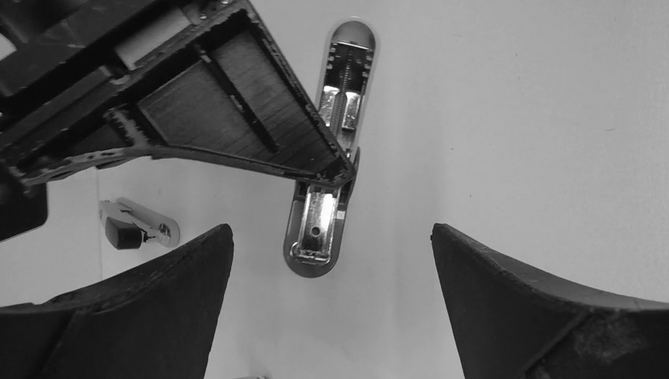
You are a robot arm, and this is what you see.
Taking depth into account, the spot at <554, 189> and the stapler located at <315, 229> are 169 mm apart.
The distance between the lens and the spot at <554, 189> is 223 mm.
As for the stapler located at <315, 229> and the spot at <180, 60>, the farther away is the stapler located at <315, 229>.
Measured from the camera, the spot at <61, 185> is 520 mm away.
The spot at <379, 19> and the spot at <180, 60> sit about 209 mm from each other.
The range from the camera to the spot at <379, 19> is 282 mm.
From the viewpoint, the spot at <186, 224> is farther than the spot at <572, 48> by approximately 220 mm.
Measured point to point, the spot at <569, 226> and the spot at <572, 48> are 113 mm apart.
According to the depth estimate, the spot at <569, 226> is 219 mm from the camera.
